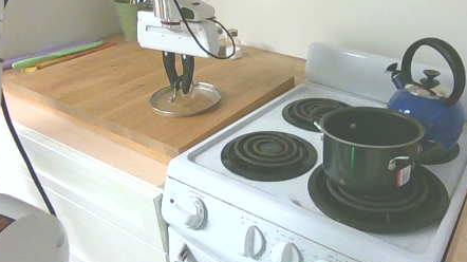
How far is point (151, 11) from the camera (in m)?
0.924
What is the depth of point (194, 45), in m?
0.890
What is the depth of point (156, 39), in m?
0.928
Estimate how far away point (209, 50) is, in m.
0.877
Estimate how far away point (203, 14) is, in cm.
85.4
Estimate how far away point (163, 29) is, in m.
0.913
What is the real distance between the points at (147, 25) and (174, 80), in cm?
13.4
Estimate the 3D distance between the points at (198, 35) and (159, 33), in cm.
10.3
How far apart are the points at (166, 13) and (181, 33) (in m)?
0.053
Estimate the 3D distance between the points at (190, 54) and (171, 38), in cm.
5.2
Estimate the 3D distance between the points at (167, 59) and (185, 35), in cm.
8.7
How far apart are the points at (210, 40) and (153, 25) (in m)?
0.148
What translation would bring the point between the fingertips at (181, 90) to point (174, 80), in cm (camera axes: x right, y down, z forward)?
-1.3, -2.2, -0.6
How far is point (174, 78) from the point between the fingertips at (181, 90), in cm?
3.0
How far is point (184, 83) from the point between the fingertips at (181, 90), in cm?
3.1
